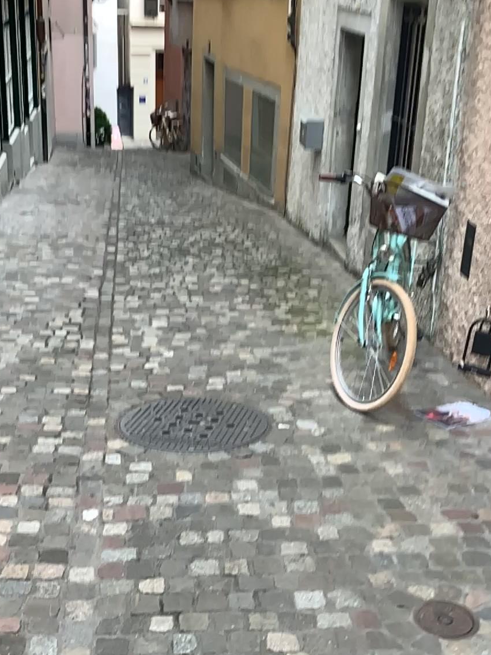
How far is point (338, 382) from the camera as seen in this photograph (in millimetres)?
4469

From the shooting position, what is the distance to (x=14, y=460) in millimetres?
3681

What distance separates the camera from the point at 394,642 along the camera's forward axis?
2.64m

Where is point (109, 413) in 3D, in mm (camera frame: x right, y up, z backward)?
(-630, -395, -4238)

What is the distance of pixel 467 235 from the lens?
15.9 ft

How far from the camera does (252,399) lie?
175 inches

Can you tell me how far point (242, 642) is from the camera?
2.62 metres

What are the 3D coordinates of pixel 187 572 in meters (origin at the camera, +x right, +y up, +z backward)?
(-0.19, -0.79, -2.97)

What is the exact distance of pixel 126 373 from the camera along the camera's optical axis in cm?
470

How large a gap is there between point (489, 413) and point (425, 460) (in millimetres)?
641

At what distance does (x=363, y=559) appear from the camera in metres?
3.07

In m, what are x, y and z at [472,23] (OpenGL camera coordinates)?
(1.20, 1.61, -4.94)

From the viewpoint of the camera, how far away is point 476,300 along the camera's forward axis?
15.5 ft
